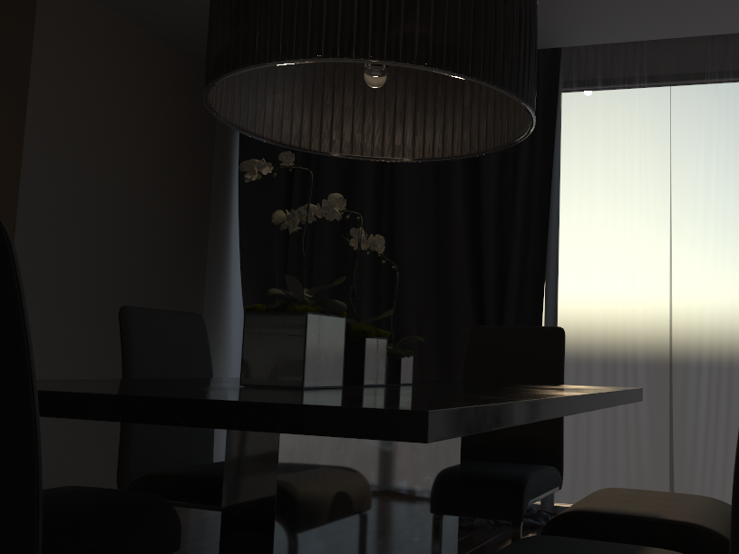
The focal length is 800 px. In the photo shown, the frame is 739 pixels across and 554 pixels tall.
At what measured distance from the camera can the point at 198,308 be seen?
188 inches

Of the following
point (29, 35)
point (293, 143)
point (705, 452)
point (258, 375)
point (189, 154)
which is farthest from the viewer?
point (189, 154)

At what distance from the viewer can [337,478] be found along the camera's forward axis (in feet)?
5.53

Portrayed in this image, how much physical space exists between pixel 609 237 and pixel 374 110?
110 inches

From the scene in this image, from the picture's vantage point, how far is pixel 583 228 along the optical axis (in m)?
4.45

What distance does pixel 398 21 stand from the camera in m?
1.61

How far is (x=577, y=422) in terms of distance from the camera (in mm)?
4351

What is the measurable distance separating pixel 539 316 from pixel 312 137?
2439mm

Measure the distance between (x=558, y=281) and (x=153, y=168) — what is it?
228 cm

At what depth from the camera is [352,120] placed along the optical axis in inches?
80.1

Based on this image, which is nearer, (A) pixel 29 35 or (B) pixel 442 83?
(B) pixel 442 83

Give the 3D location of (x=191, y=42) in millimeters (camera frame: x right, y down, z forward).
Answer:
(-946, -1270, 4495)

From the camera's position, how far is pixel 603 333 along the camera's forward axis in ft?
14.3

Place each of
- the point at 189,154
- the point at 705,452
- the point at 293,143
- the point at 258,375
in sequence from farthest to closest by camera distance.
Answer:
the point at 189,154 → the point at 705,452 → the point at 293,143 → the point at 258,375

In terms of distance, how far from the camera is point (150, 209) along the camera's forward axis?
442 cm

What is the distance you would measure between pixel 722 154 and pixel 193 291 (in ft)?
10.1

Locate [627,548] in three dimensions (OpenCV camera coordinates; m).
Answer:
(0.47, 0.50, 1.42)

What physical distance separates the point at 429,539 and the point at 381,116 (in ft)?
3.59

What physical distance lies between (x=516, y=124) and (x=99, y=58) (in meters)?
2.77

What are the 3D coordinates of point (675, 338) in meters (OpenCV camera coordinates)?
(1.65, 0.34, 4.15)

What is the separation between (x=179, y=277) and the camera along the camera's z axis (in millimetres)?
4630

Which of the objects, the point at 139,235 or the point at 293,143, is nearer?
the point at 293,143

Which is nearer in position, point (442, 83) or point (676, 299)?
point (442, 83)
